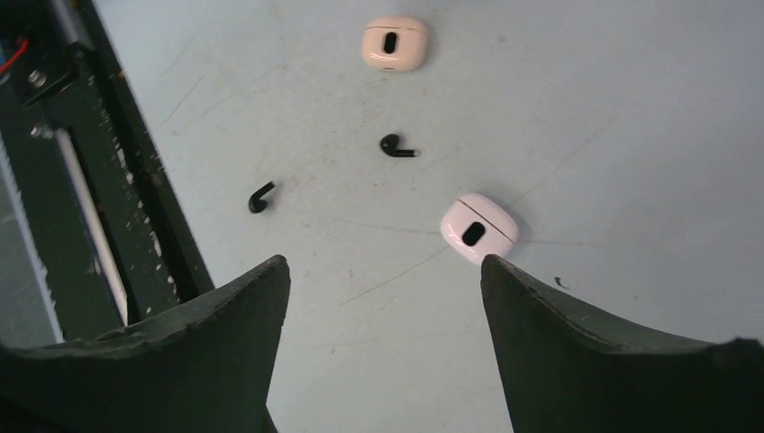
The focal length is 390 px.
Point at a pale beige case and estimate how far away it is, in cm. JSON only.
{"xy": [402, 60], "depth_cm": 31.7}
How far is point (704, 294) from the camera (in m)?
0.268
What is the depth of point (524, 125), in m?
0.309
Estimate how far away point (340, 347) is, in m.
0.310
